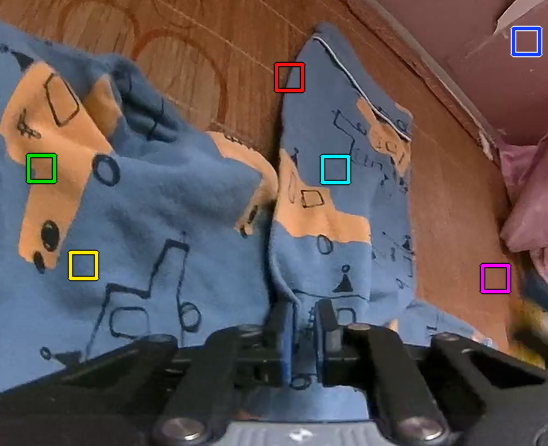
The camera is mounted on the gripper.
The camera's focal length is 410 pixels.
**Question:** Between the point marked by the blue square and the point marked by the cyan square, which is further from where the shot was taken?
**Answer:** point marked by the blue square

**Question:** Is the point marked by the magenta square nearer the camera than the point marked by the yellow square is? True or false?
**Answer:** false

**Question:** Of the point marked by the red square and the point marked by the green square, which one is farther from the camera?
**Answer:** point marked by the red square

